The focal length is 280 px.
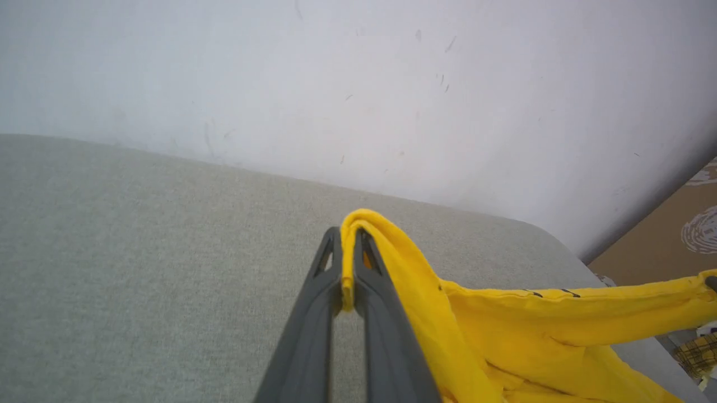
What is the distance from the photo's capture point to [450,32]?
0.472m

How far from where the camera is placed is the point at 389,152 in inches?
23.44

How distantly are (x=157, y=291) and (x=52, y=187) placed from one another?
0.208 meters

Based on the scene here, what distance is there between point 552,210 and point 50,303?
3.411ft

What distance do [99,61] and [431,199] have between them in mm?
694

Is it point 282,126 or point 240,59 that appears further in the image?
point 282,126

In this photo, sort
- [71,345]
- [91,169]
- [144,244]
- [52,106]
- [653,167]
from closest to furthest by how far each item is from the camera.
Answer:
[71,345], [144,244], [91,169], [52,106], [653,167]

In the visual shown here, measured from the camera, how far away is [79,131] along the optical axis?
456mm

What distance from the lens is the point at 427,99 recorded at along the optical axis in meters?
0.539

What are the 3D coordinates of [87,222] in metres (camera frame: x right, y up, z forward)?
(-0.278, -0.028, 0.273)

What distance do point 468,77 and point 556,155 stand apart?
36.0cm

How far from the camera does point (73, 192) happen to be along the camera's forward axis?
303mm

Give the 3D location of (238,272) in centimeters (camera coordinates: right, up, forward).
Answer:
(-11.9, -7.8, 27.6)

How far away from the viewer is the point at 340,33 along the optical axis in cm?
44.3

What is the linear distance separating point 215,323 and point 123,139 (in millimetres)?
442

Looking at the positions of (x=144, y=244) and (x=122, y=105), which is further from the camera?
(x=122, y=105)

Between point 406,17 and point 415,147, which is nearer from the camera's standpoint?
point 406,17

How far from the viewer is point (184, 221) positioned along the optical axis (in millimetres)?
313

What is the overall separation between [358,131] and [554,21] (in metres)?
0.415

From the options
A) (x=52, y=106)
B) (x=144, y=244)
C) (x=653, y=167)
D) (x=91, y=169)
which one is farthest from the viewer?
(x=653, y=167)

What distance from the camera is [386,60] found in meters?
0.481

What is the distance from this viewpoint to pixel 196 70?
0.439 m

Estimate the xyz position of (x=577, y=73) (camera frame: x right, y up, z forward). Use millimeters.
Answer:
(464, 258, 561)
